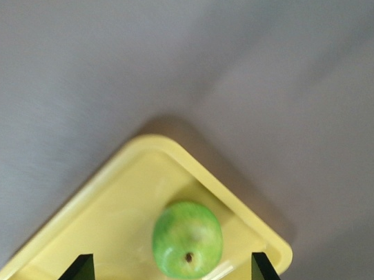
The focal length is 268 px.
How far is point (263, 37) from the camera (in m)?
0.243
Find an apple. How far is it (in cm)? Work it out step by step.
Location: (188, 240)
Opposite edges: (187, 201), (187, 279)
Apparent span = 279 - 201 = 78 px
True span ≈ 8.6 cm
Distance from the camera = focal length × true span / apparent span = 268 × 8.6 / 78 = 29.5 cm
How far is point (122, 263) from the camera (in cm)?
37.1
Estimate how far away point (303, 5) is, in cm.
23.2
